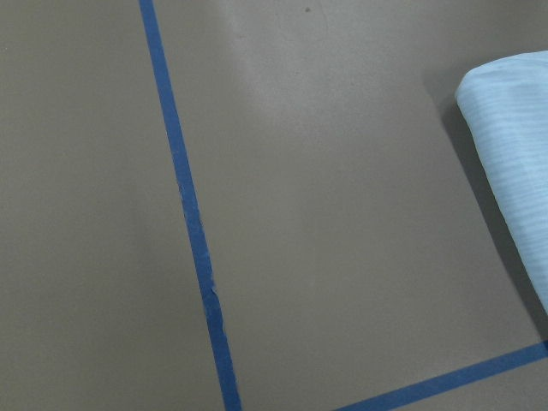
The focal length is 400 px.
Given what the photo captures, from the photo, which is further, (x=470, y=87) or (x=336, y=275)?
(x=470, y=87)

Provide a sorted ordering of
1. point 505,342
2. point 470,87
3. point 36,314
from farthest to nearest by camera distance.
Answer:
point 470,87 > point 505,342 > point 36,314

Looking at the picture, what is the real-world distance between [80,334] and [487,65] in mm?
331

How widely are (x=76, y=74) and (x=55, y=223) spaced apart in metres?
0.11

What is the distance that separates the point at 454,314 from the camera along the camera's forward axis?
0.26 metres

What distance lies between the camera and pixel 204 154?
0.899 ft

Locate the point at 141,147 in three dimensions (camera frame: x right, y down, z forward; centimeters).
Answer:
(-9.0, -4.1, 27.1)

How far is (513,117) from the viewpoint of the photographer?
283 millimetres

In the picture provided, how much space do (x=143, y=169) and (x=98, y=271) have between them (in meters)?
0.07

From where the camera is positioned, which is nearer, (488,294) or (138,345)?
(138,345)

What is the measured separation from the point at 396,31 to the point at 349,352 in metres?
0.25

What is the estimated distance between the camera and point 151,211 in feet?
0.85

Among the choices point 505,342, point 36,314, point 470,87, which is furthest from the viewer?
point 470,87

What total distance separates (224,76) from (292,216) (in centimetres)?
11.4

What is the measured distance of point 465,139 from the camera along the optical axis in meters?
0.30

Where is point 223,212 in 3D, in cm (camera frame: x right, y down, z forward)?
(-3.4, 0.3, 26.5)

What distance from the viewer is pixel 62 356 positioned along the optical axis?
0.23 m

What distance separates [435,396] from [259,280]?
132mm

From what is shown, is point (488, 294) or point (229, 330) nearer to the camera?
point (229, 330)

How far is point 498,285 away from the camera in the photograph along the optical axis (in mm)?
272

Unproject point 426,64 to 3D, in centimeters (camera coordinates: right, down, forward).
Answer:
(11.9, -11.2, 31.2)

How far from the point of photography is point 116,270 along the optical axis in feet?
0.82

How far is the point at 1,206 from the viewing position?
0.825 feet
